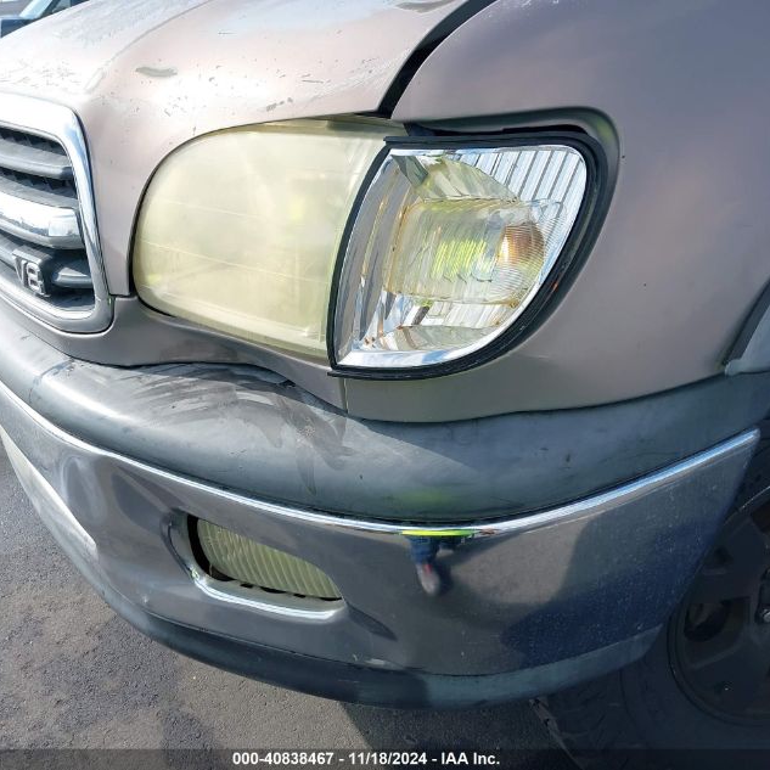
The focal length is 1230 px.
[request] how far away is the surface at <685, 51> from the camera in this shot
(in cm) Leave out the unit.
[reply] 112
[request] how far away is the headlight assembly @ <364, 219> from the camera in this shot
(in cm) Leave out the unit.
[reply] 117
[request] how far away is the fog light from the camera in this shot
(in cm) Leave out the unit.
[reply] 130
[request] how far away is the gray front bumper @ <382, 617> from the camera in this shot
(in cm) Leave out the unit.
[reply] 121
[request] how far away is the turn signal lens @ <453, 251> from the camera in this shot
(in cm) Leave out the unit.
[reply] 117
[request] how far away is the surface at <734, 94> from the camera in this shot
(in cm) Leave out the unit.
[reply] 112
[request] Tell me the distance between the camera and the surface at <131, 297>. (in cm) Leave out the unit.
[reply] 135
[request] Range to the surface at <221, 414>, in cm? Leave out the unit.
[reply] 125
